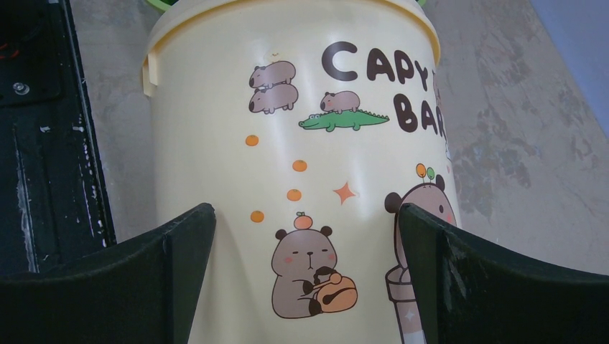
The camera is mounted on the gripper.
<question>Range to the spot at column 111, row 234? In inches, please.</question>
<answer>Close to 12.6 in.</answer>
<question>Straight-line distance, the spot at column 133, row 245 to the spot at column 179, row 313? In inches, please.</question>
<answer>Straight line: 1.3 in.</answer>
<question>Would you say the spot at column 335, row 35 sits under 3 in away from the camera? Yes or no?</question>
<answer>no</answer>
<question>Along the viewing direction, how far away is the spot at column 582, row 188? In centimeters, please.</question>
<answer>45.1 cm from the camera.</answer>
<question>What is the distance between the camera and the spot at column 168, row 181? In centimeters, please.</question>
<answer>17.4 cm from the camera.</answer>
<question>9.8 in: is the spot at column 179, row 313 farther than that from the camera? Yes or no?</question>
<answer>no</answer>
